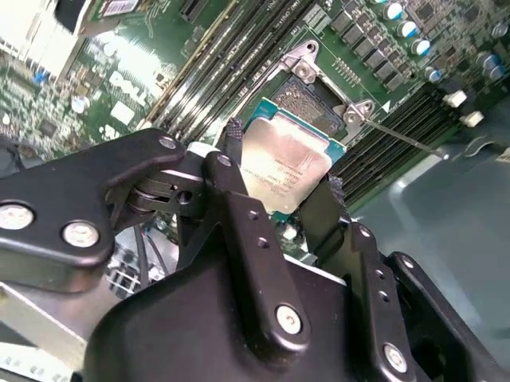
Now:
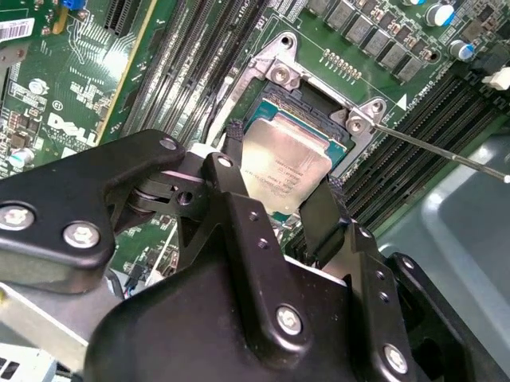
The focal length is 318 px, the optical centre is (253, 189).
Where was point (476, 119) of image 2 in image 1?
[436, 127]
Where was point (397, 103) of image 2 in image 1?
[382, 106]
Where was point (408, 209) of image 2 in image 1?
[378, 191]
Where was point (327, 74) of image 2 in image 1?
[335, 76]
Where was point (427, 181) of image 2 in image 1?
[396, 170]
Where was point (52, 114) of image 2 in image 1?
[115, 73]
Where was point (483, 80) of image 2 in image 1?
[443, 98]
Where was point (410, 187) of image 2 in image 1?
[383, 172]
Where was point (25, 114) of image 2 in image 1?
[93, 70]
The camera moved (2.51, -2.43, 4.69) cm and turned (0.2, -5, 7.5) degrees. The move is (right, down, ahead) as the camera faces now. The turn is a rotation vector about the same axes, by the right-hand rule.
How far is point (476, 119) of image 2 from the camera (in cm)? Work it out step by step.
Match in image 1: (436, 127)
Lens distortion: small
With the camera's turn undone = (436, 127) rotated by (-0.2, 5, -7.5) degrees = (464, 98)
Shift in y = 98 - 119 = -21 px
Pixels from centre = 98 - 189 = -91 px
Depth = (focal length * move down - pixels from centre * move ahead) / shift = (318 * (-2.43) - (-91) * 4.69) / (-21) = (-772.74 - (-426.79)) / (-21) = -345.95 / (-21) = 16.5 cm
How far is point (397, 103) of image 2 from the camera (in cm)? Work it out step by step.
Match in image 1: (382, 106)
Lens distortion: small
With the camera's turn undone = (382, 106) rotated by (-0.2, 5, -7.5) degrees = (403, 85)
Shift in y = 85 - 103 = -18 px
Pixels from centre = 85 - 189 = -104 px
Depth = (focal length * move down - pixels from centre * move ahead) / shift = (318 * (-2.43) - (-104) * 4.69) / (-18) = (-772.74 - (-487.76)) / (-18) = -284.98 / (-18) = 15.8 cm
